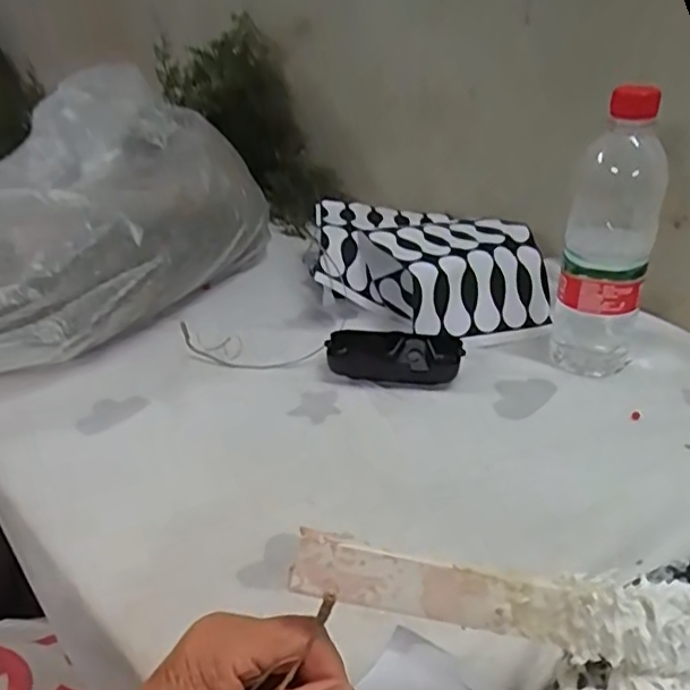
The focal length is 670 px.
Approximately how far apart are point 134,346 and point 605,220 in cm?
41.2

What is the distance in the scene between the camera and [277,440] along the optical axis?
0.49m

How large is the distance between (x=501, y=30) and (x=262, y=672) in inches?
23.97

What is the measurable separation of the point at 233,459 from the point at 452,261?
26.5cm

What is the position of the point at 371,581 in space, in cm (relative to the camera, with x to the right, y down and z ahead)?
(1.1, 9.6, 27.0)

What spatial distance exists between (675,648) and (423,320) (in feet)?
1.13

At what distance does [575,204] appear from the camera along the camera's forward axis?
1.716ft

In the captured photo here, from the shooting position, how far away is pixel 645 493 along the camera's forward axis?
1.419 ft

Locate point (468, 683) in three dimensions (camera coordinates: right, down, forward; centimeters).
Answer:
(6.0, 16.4, 31.9)

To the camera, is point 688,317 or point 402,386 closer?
point 402,386

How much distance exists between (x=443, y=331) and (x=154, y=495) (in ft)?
0.92

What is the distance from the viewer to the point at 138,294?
58.4cm

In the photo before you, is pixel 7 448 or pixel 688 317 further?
pixel 688 317

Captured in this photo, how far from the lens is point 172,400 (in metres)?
0.53

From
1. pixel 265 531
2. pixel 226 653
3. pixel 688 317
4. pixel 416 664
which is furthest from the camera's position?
pixel 688 317

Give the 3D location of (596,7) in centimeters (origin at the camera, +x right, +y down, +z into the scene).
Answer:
(23.9, -32.0, 65.1)

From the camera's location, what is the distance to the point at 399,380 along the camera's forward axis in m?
0.55

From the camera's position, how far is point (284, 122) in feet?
3.39

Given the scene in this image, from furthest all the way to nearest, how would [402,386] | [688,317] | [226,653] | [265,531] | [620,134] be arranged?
[688,317]
[402,386]
[620,134]
[265,531]
[226,653]

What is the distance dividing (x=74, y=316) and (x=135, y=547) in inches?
8.76

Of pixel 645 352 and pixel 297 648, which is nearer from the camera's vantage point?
pixel 297 648

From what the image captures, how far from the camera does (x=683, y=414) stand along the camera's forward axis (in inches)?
20.05

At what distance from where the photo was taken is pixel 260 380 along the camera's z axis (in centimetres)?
55.7
